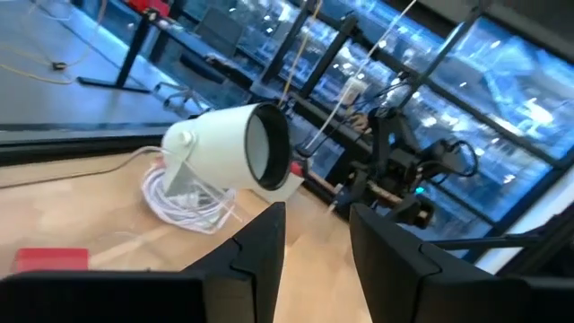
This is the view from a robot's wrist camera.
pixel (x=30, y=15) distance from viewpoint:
301 centimeters.
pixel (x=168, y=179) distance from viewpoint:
38 centimeters.
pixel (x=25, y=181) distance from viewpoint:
30 centimeters.
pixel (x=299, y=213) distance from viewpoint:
63 centimeters.
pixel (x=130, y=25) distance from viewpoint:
364 centimeters.
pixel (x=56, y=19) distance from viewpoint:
331 centimeters.
